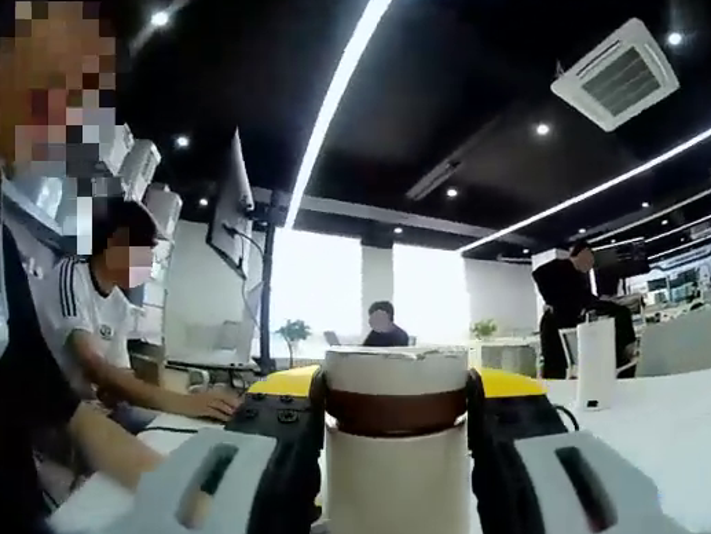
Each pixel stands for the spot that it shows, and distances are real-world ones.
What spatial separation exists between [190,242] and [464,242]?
15.774 feet

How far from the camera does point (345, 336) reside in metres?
4.323

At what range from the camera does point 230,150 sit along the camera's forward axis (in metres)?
0.724

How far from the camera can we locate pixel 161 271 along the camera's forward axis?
2901 millimetres

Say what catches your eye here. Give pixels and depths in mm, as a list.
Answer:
- cup lid (399, 388): 90 mm

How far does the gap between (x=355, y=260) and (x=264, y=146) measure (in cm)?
245.9

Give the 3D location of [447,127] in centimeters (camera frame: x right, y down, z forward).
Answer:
(90.0, -139.4, 256.3)

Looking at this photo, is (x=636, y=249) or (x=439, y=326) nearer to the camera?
(x=636, y=249)

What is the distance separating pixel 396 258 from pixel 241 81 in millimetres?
3862

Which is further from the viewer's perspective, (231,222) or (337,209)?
(337,209)

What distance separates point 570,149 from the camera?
2.474 meters

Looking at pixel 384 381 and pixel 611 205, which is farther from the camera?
pixel 611 205

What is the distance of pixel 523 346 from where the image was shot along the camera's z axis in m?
3.226

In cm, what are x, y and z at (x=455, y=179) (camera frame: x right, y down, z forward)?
(127.8, -111.7, 345.5)

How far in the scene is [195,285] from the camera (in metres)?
3.704

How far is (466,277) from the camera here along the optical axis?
538.7 cm

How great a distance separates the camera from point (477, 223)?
4.627 m

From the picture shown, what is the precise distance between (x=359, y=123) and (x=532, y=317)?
530.5cm
